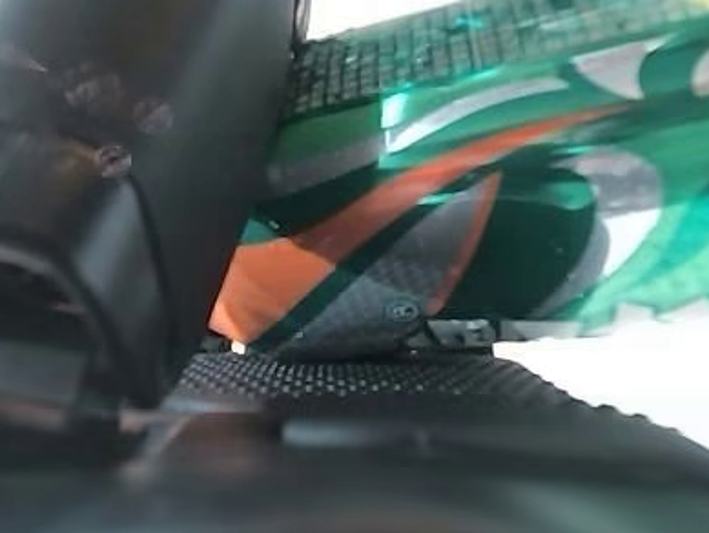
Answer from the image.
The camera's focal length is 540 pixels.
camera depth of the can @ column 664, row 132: 74mm
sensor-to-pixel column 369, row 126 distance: 73mm
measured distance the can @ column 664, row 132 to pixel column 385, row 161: 35mm
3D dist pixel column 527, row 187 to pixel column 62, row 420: 63mm
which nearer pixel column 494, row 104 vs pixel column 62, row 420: pixel column 62, row 420
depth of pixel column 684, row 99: 72mm
